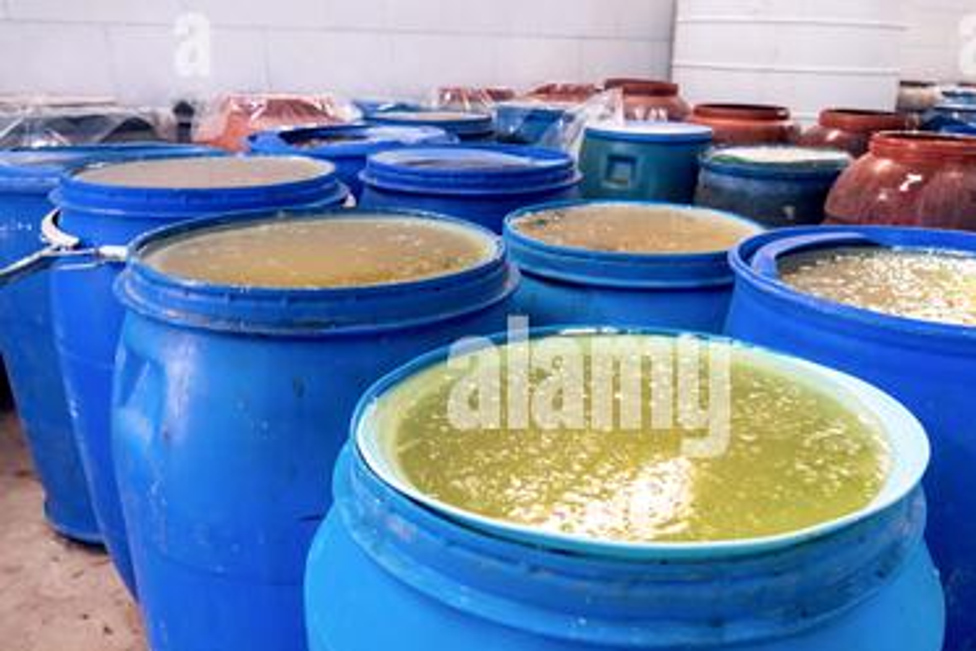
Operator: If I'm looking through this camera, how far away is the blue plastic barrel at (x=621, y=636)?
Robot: 102.5 cm
